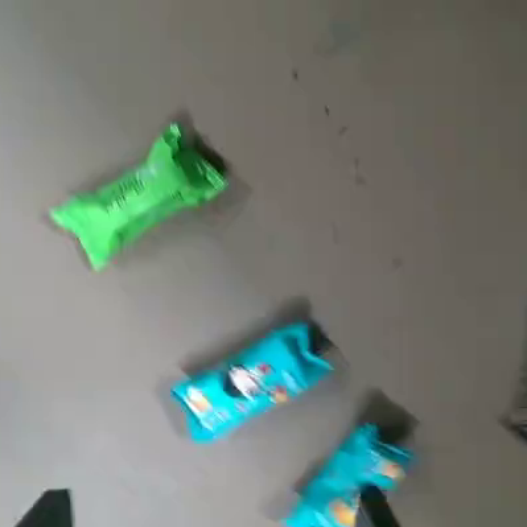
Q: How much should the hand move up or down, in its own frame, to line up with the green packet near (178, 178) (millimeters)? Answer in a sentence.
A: The TCP, moving up or down in the end effector's frame to center on the green packet near (178, 178), needs to go 132 mm up.
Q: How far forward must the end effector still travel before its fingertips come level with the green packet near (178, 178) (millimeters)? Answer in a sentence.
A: The along-axis distance from the fingertips to the green packet near (178, 178) works out to 239 mm.
